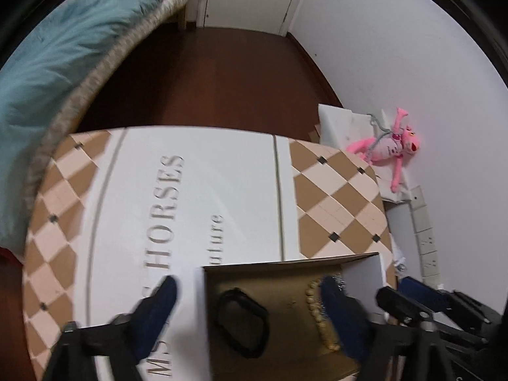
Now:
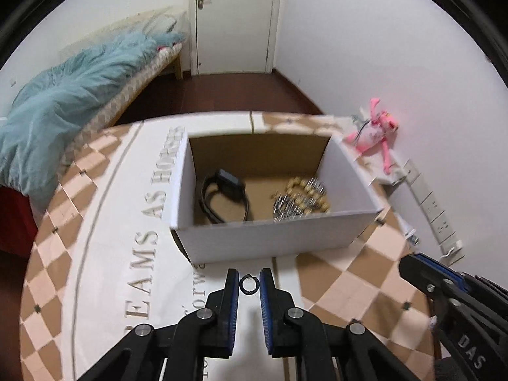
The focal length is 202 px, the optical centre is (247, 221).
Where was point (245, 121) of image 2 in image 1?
[268, 154]
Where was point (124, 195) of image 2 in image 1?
[114, 281]
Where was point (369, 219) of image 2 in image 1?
hidden
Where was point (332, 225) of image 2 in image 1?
[340, 371]
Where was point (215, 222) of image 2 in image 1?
[231, 343]
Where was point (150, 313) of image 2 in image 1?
out of view
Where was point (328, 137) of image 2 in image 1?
[373, 253]
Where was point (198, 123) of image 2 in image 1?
[201, 149]
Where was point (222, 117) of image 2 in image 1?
[236, 140]
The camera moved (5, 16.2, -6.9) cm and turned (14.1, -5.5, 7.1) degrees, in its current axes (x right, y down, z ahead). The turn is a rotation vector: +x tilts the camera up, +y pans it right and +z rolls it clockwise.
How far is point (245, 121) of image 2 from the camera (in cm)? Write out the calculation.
Match in image 1: (268, 154)
Lens distortion: too large to triangulate
Depth ≈ 35.2 cm
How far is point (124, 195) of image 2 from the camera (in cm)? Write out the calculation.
Match in image 1: (114, 281)
Lens distortion: too large to triangulate
Depth ≈ 23.8 cm
